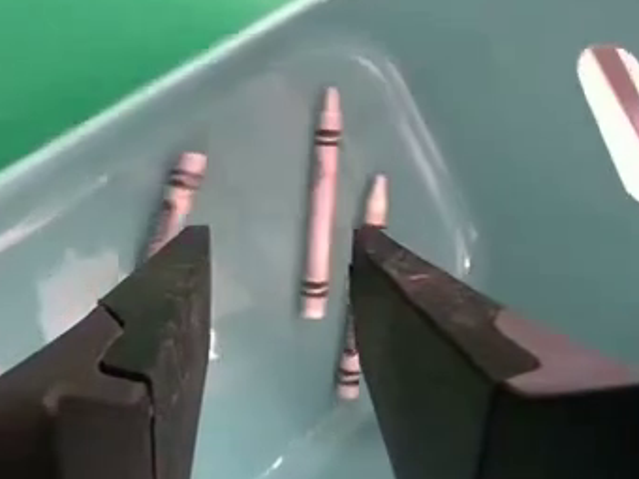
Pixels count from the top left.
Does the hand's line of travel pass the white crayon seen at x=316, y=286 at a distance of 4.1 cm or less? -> no
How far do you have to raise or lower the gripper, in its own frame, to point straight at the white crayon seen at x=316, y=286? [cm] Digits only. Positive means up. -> -7.9
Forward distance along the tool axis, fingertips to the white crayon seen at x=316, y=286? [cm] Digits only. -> 11.8
